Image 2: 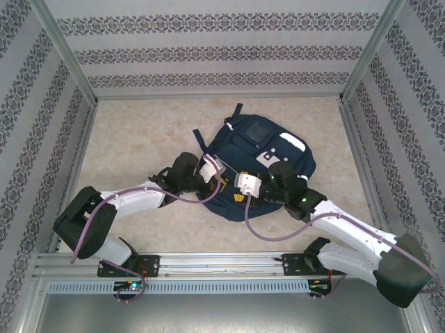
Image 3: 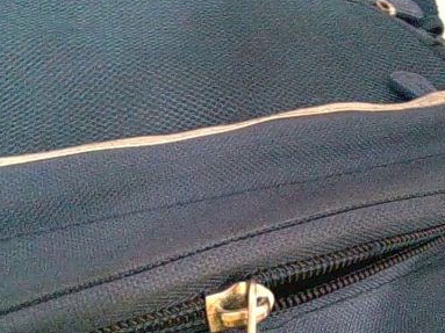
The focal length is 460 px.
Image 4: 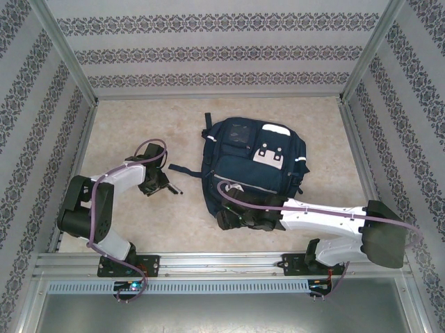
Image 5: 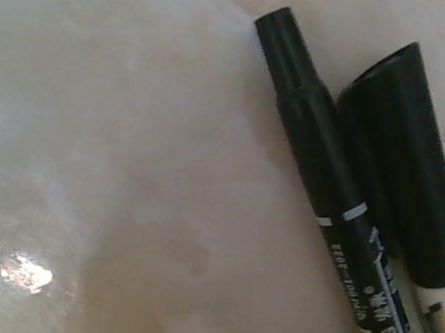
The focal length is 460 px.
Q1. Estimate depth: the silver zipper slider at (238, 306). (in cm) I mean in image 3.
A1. ~8.9 centimeters

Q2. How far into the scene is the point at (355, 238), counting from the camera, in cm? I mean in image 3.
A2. ~10.0 centimeters

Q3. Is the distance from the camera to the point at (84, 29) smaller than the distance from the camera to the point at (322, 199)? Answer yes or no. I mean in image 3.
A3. No

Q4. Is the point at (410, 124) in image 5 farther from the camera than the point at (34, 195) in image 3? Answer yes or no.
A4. No

